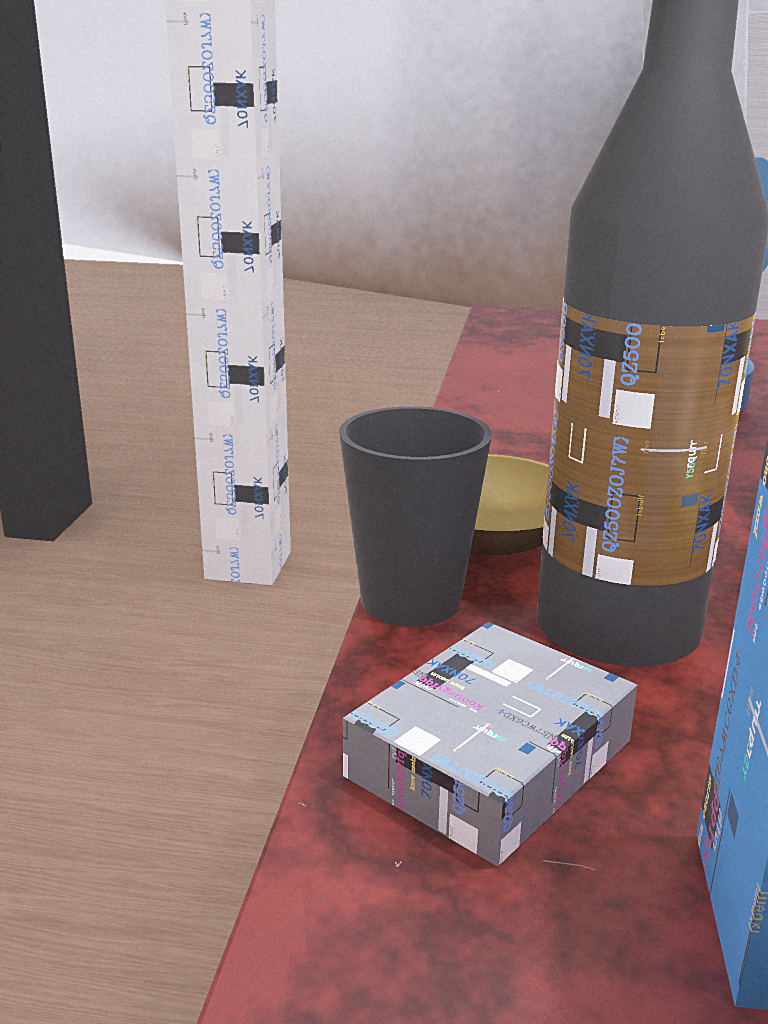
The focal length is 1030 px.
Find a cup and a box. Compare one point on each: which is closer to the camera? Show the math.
Cup: at (413, 508), depth: about 44.3 cm
Box: at (488, 738), depth: about 35.6 cm
Depths: 35.6 < 44.3
Closer to the camera: box
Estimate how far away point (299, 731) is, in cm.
163.4
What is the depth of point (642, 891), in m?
0.330
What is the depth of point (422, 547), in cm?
45.3
